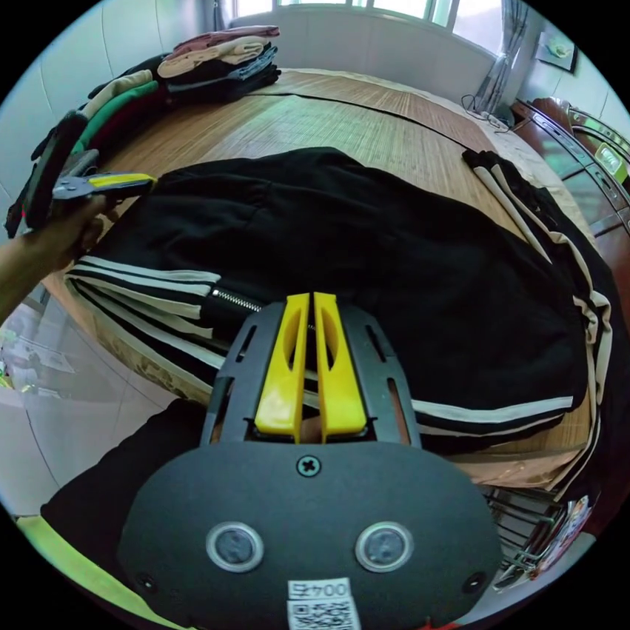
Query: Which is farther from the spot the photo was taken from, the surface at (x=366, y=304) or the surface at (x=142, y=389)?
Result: The surface at (x=142, y=389).
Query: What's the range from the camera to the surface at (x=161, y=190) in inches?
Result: Approximately 8.5 inches.
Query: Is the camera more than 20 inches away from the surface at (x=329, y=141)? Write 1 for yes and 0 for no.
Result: 0
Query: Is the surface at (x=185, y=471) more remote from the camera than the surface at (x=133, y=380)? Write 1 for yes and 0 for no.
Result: 0
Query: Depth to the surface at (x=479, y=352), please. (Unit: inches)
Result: Approximately 6.3 inches.
